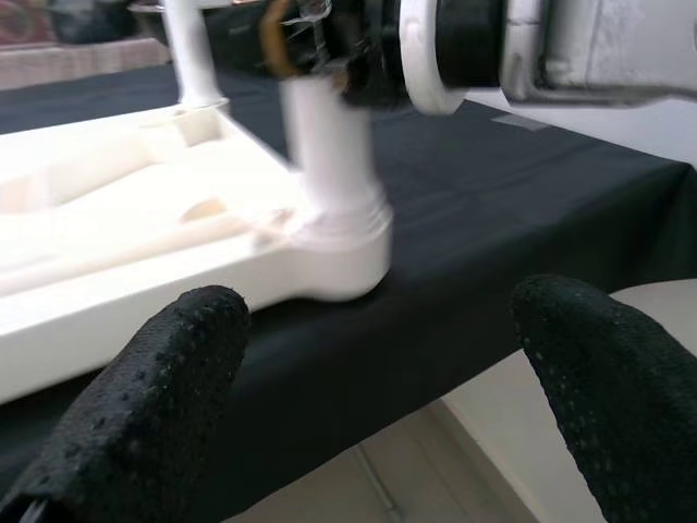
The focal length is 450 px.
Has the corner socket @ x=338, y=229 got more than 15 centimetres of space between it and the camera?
yes
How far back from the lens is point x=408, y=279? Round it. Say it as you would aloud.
twenty-six centimetres
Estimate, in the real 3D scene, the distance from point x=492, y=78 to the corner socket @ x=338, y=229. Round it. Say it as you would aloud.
eleven centimetres
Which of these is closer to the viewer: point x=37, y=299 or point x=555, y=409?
point x=555, y=409
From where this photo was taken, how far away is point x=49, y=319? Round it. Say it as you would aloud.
twenty centimetres
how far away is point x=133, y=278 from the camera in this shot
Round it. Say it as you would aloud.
twenty-two centimetres
